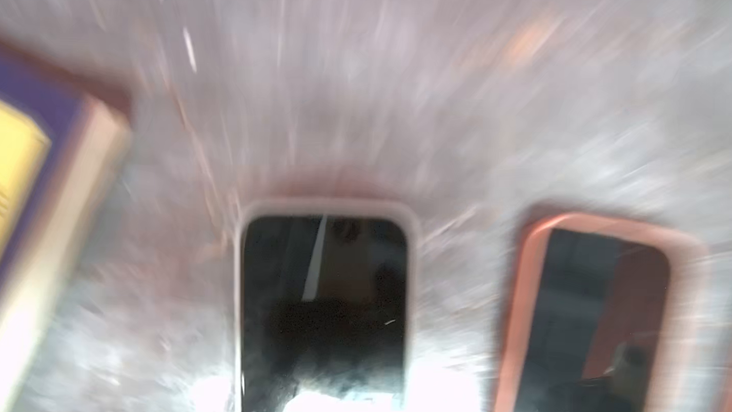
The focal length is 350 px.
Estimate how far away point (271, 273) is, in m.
0.144
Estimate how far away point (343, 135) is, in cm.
14.9
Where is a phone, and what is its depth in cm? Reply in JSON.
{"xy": [325, 257], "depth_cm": 14.6}
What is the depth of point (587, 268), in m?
0.154
